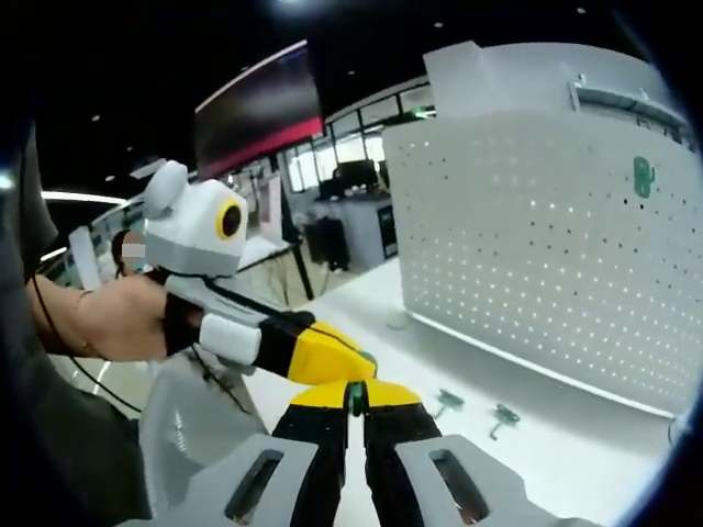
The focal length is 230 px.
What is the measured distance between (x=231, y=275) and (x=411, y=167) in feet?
1.000

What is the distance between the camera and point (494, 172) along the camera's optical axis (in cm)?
23.7

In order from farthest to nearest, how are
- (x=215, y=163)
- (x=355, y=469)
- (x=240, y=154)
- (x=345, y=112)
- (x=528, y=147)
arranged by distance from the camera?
(x=345, y=112), (x=215, y=163), (x=240, y=154), (x=355, y=469), (x=528, y=147)

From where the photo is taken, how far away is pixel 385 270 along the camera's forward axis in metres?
0.711

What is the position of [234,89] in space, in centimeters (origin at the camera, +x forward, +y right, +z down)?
(53.2, -41.6, -62.6)

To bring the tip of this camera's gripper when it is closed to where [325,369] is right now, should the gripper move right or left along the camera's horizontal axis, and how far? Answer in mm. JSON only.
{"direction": "left", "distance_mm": 27}

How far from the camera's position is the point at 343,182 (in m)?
2.846

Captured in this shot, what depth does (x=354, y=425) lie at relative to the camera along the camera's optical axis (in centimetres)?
27.6

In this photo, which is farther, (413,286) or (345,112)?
(345,112)

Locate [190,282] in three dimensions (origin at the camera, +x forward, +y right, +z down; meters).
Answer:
(0.118, -0.102, 0.007)

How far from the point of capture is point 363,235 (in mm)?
2513

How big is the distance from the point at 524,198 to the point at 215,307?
0.320 meters

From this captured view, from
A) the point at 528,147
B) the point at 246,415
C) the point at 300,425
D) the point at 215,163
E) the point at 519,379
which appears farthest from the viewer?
the point at 215,163

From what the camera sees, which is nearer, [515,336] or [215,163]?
[515,336]

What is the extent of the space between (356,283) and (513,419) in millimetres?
526

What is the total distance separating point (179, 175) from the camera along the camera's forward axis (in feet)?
0.358

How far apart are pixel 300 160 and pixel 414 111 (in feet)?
9.728

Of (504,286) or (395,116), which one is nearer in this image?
(504,286)

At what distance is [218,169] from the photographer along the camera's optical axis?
70.0cm

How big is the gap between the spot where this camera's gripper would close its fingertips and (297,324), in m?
0.052

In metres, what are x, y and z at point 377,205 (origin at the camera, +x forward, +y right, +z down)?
(2.228, 0.213, -0.650)

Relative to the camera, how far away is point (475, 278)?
32.6 cm

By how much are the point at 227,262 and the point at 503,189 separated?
1.013 feet

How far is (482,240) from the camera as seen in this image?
0.962 feet

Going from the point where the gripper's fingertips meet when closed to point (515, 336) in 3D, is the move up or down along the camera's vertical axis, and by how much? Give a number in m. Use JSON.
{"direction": "down", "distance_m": 0.047}

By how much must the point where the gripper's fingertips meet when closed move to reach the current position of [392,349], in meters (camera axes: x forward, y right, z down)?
(0.278, 0.056, 0.087)

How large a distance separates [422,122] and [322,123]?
0.357 metres
